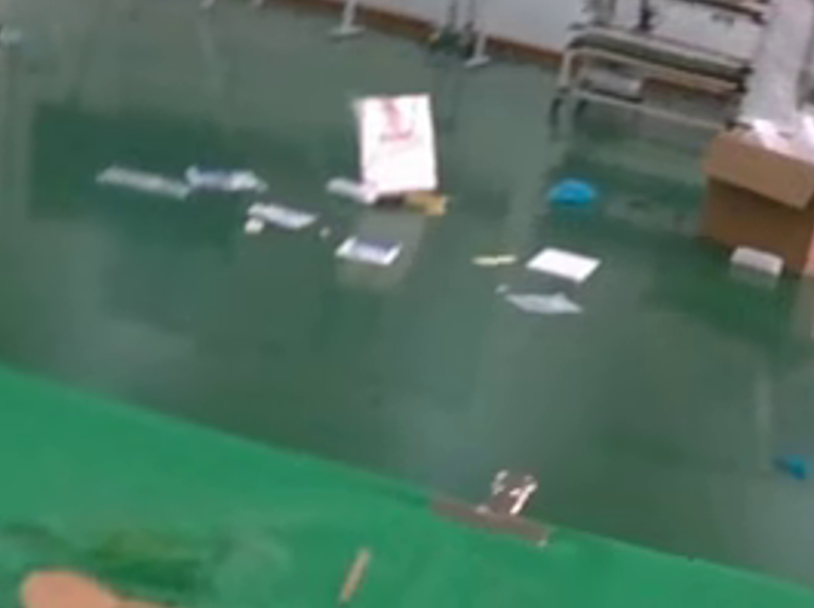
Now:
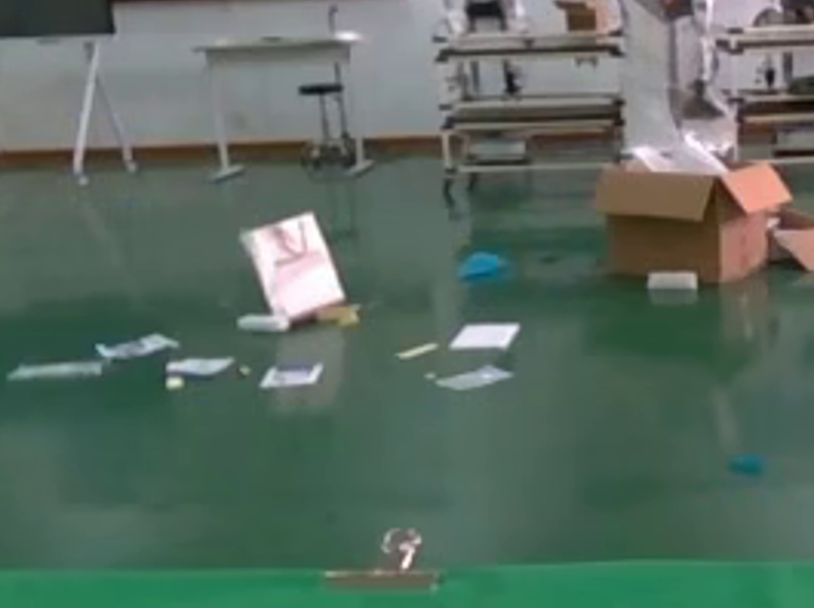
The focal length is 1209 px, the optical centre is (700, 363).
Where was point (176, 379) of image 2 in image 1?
[257, 222]
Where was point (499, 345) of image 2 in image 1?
[574, 276]
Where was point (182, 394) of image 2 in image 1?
[256, 239]
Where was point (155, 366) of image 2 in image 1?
[237, 204]
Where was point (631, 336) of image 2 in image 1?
[701, 302]
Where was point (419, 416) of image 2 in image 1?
[479, 324]
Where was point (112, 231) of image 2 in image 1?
[223, 59]
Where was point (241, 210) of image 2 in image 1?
[350, 72]
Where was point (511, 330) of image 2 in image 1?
[590, 265]
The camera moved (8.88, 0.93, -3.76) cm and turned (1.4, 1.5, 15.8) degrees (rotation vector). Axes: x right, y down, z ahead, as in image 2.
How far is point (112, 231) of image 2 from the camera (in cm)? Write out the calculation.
Match in image 1: (223, 59)
Lens distortion: small
Without the rotation = (223, 59) rotated by (-1.4, -1.5, -15.8) degrees = (127, 233)
Shift in x = 127 - 112 = 15 px
Pixels from centre = 127 - 700 = -573 px
Depth = (focal length * move right - pixels from centre * move ahead) / shift = (1209 * 8.88 - (-573) * (-3.76)) / 15 = (10735.92 - 2154.48) / 15 = 8581.44 / 15 = 572.1 cm
